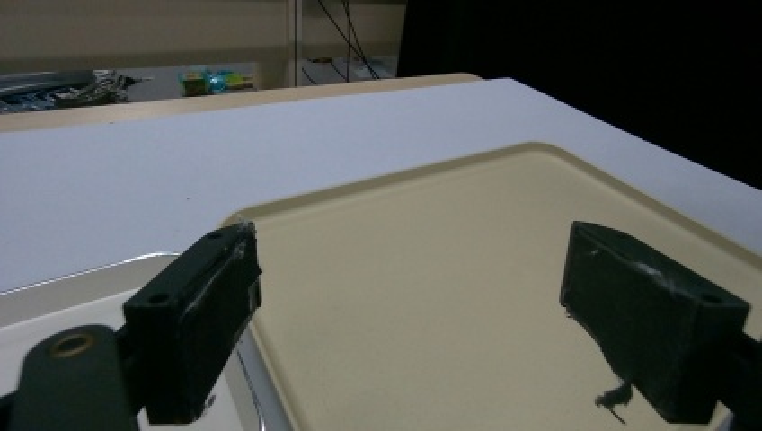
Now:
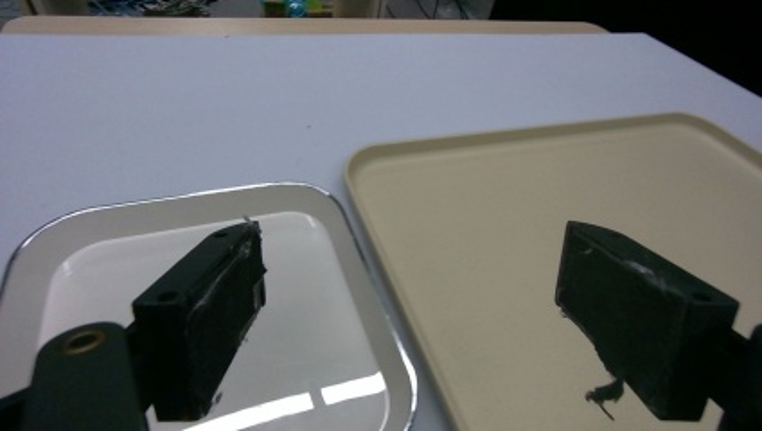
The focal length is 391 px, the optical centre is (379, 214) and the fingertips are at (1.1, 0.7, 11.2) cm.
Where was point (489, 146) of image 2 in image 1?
[364, 192]
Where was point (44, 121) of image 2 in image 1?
out of view
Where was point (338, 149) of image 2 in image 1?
[216, 216]
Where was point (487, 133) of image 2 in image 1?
[359, 181]
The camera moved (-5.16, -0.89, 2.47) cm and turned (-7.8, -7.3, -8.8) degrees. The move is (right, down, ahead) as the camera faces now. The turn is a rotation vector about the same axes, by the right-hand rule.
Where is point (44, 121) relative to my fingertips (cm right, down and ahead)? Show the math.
In image 1: out of view, so can't triangulate
Estimated depth ≈ 24.5 cm
Right of the camera ≈ -21.3 cm
Down from the camera ≈ -5.9 cm
Offset = (right, down, depth) - fingertips = (-21.3, -5.9, 24.5) - (1.1, 0.7, 11.2) = (-22.4, -6.6, 13.3) cm
Would closing now pinch that exact spot? no
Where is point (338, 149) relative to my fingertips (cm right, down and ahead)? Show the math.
In image 1: (216, 216)
Lens distortion: small
Without the rotation = (216, 216) rotated by (7.8, 7.3, 8.8) degrees = (276, 143)
Parallax in x = 276 - 338 = -62 px
Pixels from centre = 276 - 379 = -103 px
Depth = (focal length · move right - pixels from centre · move ahead) / parallax = (391 · (-5.16) - (-103) · 2.47) / (-62) = (-2017.56 - (-254.41)) / (-62) = -1763.15 / (-62) = 28.4 cm
Right of the camera = (x - centre x) · depth / focal length = (338 - 379) · 28.4 / 391 = -3.0 cm
Down from the camera = (y - centre y) · depth / focal length = (149 - 214) · 28.4 / 391 = -4.7 cm
Offset = (right, down, depth) - fingertips = (-3.0, -4.7, 28.4) - (1.1, 0.7, 11.2) = (-4.1, -5.4, 17.2) cm
Would closing now pinch that exact spot? no
